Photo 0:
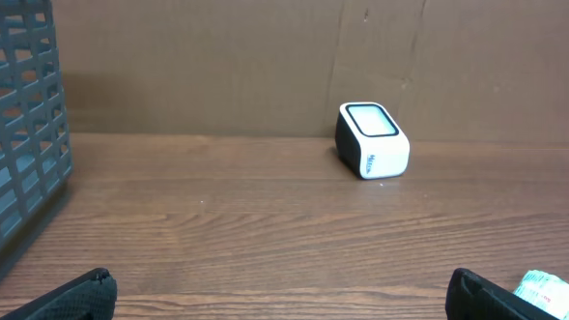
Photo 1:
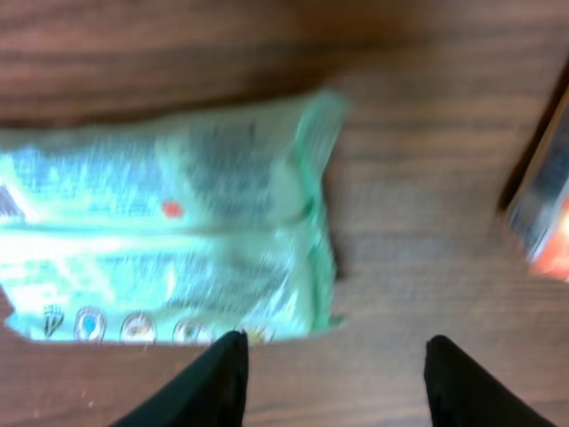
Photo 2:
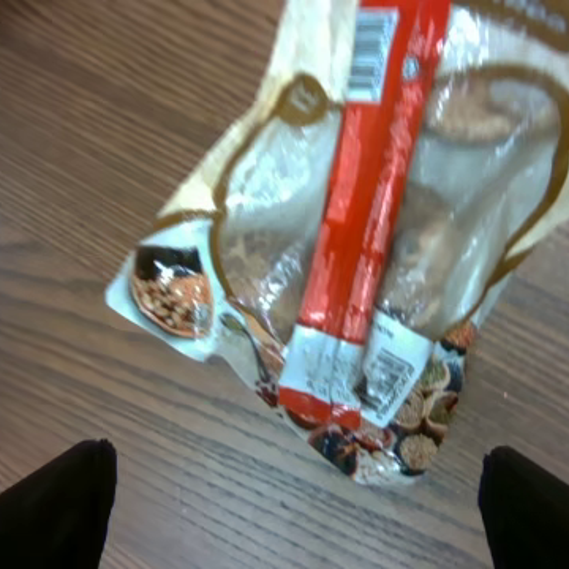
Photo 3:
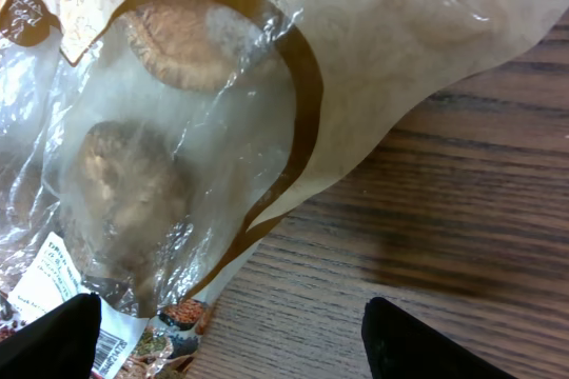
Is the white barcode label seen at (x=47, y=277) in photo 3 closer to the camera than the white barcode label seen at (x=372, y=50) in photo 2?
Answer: yes
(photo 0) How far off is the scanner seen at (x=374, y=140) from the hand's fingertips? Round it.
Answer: 43 cm
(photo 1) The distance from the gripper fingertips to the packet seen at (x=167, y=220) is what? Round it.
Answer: 7 cm
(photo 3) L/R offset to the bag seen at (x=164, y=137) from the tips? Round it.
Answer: 2 cm to the left
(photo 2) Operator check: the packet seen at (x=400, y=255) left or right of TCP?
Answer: right
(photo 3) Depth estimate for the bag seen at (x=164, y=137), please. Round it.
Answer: 10 cm
